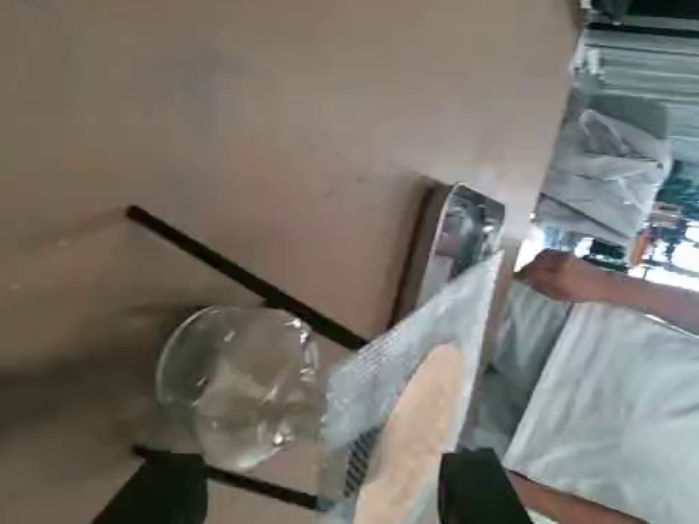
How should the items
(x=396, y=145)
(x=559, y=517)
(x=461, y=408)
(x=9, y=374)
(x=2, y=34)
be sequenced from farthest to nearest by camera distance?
(x=559, y=517) → (x=396, y=145) → (x=461, y=408) → (x=9, y=374) → (x=2, y=34)

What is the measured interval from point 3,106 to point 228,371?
0.454 feet

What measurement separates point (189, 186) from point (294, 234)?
0.290 feet

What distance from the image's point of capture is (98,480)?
243 mm

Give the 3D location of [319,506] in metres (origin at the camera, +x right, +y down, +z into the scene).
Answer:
(-0.008, 0.068, 0.148)

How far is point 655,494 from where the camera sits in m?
0.870

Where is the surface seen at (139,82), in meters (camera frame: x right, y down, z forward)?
(-0.079, -0.068, 0.211)

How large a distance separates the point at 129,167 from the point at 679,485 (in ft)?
3.186

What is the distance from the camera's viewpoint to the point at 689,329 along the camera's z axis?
0.903 metres

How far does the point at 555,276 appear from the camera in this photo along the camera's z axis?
39.02 inches

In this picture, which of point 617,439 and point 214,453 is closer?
point 214,453

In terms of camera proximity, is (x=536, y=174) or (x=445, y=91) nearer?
(x=445, y=91)

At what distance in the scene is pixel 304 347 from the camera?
26.5 cm

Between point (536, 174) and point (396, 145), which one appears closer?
point (396, 145)

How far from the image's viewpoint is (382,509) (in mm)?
189

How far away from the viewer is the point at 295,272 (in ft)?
1.095

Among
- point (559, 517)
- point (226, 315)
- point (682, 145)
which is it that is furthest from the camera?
point (682, 145)

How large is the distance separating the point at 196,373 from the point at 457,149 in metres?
0.340

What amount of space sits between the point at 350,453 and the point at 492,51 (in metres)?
0.457

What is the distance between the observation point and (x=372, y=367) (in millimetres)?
150

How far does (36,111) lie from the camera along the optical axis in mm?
181

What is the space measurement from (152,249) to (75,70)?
0.077 m

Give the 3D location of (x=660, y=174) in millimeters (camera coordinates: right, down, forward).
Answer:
(944, -265, 1651)
